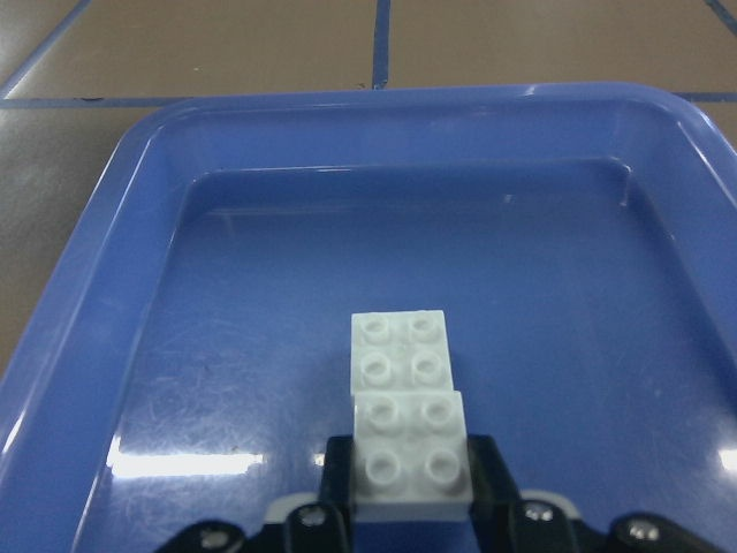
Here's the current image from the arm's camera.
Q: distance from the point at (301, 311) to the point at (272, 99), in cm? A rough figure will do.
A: Approximately 11 centimetres.
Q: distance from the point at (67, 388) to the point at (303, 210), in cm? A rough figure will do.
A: Approximately 12 centimetres.
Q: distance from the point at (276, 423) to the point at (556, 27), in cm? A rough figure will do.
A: Approximately 33 centimetres.
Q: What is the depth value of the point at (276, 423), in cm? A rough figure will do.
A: Approximately 18 centimetres.
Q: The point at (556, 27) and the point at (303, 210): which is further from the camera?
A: The point at (556, 27).
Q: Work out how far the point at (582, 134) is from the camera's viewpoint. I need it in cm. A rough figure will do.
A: Approximately 26 centimetres.
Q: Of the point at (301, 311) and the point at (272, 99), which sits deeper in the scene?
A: The point at (272, 99).
